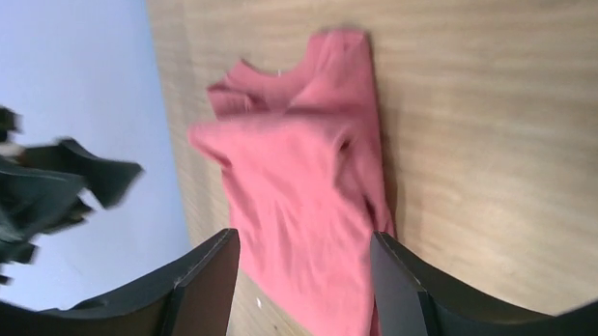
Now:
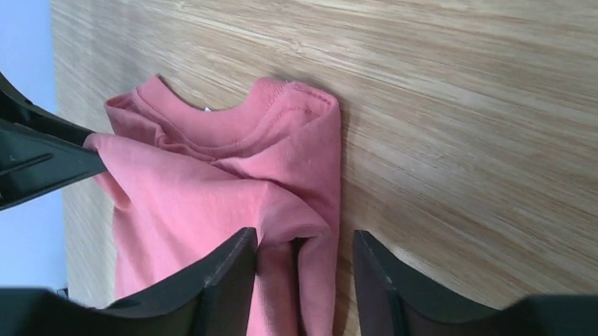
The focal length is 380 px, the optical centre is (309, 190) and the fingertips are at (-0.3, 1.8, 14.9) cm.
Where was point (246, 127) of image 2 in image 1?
[308, 75]
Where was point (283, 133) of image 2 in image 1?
[330, 68]
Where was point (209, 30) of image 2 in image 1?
[268, 12]
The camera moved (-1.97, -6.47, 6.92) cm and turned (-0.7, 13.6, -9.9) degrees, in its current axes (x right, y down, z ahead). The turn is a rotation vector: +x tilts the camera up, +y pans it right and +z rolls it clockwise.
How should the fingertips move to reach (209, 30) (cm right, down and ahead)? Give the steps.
In image 1: (268, 12)
Lens distortion: small
Without the rotation = (268, 12) rotated by (0.7, -13.6, 9.9) degrees = (207, -15)
Disparity in y = -15 - 30 = -45 px
Pixels from centre = -15 - 190 = -205 px
Depth = (focal length * move down - pixels from centre * move ahead) / disparity = (380 * (-6.47) - (-205) * 6.92) / (-45) = (-2458.6 - (-1418.6)) / (-45) = -1040 / (-45) = 23.1 cm
Right of the camera ≈ -6.2 cm
Down from the camera ≈ -9.9 cm
Offset = (right, down, depth) - fingertips = (-6.2, -9.9, 23.1) - (-0.3, 1.8, 14.9) = (-5.9, -11.7, 8.2) cm
Between the fingers? no
